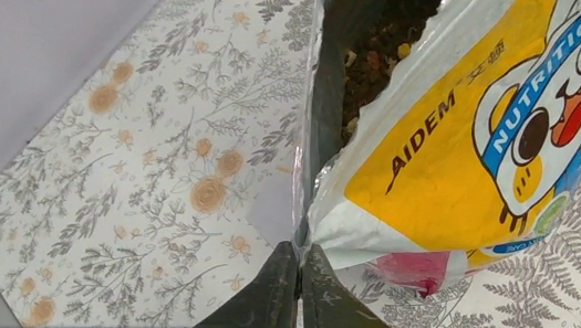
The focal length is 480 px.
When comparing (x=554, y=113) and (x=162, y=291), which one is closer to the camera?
(x=554, y=113)

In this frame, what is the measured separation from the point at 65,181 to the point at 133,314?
189 mm

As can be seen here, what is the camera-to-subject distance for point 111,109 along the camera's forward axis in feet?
1.920

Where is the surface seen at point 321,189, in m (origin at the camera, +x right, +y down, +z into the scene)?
(0.009, 0.007, 0.133)

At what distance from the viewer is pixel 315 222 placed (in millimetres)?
138

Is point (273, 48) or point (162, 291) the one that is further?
point (273, 48)

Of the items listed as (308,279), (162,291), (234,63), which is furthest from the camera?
(234,63)

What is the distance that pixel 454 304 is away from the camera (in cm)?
39.5

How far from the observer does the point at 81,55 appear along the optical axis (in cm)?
61.2

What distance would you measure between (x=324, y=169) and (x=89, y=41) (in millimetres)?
563

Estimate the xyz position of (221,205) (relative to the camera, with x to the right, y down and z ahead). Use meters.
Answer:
(-0.071, 0.044, 0.495)

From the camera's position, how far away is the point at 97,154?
567 mm

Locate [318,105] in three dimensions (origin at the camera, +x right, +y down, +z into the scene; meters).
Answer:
(0.008, -0.017, 0.139)

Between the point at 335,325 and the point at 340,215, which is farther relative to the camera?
the point at 340,215

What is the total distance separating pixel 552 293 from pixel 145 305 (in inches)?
14.93

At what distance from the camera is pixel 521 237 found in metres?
0.237

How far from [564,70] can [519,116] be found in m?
0.030

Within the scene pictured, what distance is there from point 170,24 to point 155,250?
284mm

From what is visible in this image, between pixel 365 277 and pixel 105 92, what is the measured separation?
39.3cm

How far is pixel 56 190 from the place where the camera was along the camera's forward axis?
1.855 ft

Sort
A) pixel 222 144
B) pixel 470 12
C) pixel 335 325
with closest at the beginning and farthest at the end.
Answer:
pixel 335 325 < pixel 470 12 < pixel 222 144

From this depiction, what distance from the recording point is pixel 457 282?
1.315ft

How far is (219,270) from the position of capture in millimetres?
469
